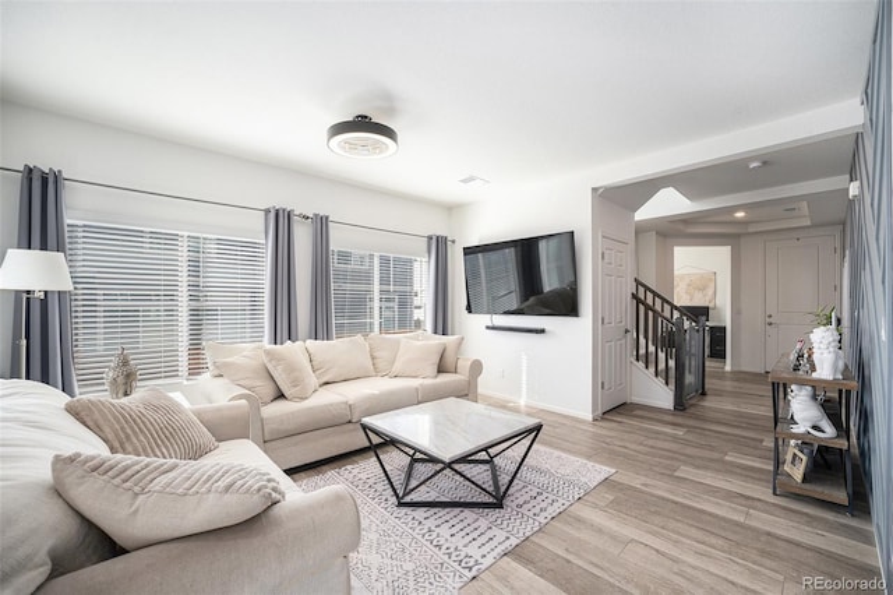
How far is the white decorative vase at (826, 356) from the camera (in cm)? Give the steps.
Edge pixels: (825, 325), (830, 379)
True span ≈ 32.6 cm
Span in pixels = √((830 − 825)² + (379 − 325)²) = 54 px
Focal length ≈ 380 px
Distance from the camera = focal length × true span / span in pixels = 380 × 32.6 / 54 = 229.4 cm
